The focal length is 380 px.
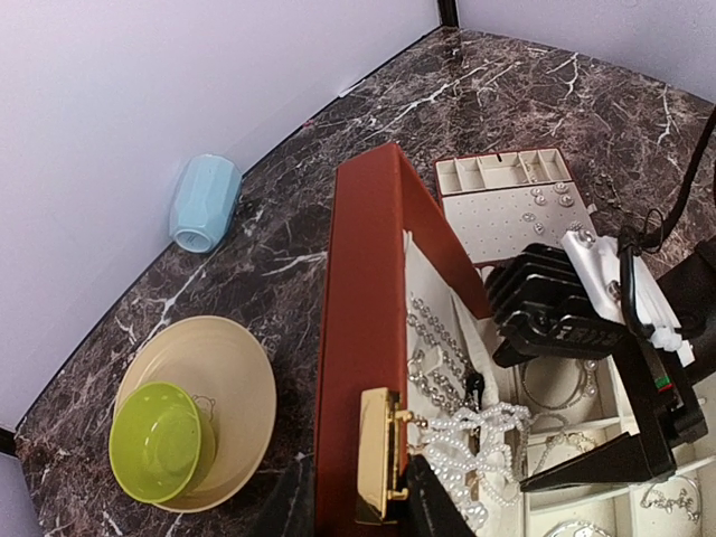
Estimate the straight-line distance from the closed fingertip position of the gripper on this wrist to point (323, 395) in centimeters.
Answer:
2.3

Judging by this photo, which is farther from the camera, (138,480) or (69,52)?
(69,52)

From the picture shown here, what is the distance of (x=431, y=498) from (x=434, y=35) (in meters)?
0.82

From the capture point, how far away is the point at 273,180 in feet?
1.70

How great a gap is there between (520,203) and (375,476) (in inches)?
13.62

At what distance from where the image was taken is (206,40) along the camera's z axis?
423mm

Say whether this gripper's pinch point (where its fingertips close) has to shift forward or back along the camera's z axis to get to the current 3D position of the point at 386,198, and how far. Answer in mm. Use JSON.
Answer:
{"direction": "forward", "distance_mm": 38}

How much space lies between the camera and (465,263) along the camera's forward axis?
0.702 feet

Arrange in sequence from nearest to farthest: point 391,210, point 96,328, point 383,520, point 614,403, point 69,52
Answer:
point 383,520 < point 391,210 < point 614,403 < point 69,52 < point 96,328

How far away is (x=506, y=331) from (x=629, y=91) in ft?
1.96

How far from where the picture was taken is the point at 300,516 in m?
0.06

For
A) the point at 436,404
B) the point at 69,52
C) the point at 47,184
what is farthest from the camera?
the point at 47,184

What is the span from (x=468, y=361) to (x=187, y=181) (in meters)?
0.39

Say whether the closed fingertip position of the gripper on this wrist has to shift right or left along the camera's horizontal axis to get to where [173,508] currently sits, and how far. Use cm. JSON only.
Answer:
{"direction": "left", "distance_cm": 15.4}

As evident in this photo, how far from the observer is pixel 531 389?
0.894 feet

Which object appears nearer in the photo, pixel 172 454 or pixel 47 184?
pixel 172 454

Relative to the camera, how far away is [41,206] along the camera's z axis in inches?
14.27

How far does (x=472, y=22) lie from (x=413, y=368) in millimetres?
867

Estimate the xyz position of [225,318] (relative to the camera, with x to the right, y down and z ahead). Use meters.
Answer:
(-0.135, 0.053, 0.406)

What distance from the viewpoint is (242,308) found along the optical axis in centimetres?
40.7

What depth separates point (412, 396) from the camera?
13.8 cm

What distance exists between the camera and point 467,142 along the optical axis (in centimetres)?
46.1

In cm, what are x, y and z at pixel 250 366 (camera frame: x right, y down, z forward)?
(-9.3, 9.1, 34.6)

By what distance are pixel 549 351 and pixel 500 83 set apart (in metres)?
0.55

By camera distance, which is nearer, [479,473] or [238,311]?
[479,473]

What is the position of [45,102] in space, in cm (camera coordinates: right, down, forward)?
(-34.6, -19.1, 31.3)

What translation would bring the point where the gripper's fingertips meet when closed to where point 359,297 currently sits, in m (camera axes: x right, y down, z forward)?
(0.001, -0.046, 0.020)
